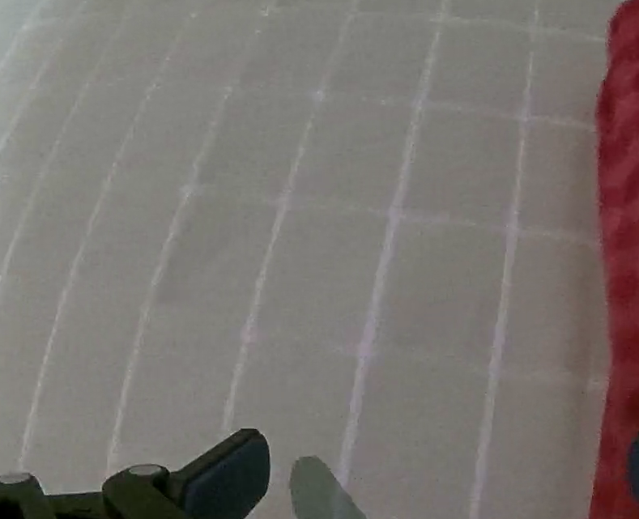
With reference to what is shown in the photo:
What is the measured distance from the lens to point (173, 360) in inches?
7.32

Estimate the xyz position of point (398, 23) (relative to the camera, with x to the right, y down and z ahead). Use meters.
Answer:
(0.029, -0.098, 0.231)

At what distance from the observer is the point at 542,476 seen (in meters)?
0.148

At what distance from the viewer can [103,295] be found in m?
0.202

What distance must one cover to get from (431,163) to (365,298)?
5.3cm

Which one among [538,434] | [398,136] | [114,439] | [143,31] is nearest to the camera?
[538,434]

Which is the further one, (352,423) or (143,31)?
(143,31)

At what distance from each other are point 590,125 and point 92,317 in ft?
0.618

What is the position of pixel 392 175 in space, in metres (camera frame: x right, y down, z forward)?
(0.024, -0.028, 0.199)

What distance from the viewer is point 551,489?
0.146 meters

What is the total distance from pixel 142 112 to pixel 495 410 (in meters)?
0.179

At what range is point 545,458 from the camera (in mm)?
150

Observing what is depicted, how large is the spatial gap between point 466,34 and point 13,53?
23.7cm

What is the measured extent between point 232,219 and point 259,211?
1.0cm

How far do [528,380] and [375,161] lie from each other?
0.090 meters

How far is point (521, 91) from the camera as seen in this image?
0.204 m

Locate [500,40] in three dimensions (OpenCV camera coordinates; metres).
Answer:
(0.069, -0.088, 0.217)

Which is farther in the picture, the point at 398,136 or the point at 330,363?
the point at 398,136

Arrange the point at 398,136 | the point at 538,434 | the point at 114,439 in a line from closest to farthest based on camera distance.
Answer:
the point at 538,434 → the point at 114,439 → the point at 398,136

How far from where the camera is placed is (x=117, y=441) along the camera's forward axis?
178 mm

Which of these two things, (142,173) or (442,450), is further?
(142,173)

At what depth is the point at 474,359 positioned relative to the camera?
0.167 m

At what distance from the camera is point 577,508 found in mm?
142
